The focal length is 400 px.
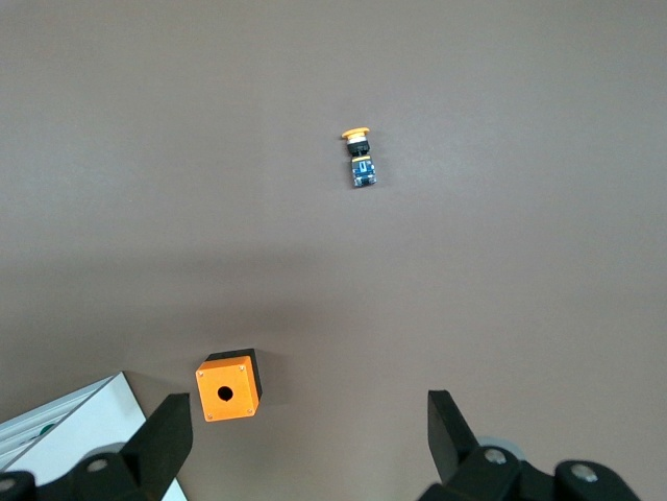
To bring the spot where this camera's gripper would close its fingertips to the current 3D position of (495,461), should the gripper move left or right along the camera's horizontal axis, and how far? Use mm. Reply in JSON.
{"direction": "right", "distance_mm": 51}

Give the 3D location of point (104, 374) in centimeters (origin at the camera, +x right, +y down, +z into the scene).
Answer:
(-36.3, 19.1, 62.8)

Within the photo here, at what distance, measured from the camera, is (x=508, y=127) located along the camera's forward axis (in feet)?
1.879

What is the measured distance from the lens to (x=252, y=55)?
0.563 m

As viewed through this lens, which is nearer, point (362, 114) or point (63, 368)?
point (362, 114)

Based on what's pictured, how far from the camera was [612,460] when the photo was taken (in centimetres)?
64.1

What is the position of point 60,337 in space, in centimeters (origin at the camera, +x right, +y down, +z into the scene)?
(-42.7, 13.3, 62.1)

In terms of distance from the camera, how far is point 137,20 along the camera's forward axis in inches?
21.96

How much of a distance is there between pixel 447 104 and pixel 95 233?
54.9 cm

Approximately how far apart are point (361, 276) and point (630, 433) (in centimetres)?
49.9

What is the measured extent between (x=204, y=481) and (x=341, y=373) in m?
0.292

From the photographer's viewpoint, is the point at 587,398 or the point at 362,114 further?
the point at 587,398

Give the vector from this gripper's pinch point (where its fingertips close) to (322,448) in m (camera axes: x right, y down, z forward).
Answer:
(-0.011, 0.254, 0.480)

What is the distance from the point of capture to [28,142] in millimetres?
581

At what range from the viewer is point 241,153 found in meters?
0.582

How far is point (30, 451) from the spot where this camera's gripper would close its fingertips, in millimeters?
436

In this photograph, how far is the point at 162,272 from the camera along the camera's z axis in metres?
0.606

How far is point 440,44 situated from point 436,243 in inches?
11.00

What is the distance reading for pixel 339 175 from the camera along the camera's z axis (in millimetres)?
585

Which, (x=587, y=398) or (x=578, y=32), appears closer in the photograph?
(x=578, y=32)

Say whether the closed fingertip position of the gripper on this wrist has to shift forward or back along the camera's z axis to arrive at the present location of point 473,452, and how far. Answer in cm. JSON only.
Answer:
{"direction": "back", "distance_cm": 5.4}

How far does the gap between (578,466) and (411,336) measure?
0.529m

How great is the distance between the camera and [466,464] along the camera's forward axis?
10.3 cm

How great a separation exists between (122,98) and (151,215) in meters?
0.170

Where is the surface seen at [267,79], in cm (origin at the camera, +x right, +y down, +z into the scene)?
(-9.7, -24.3, 56.7)
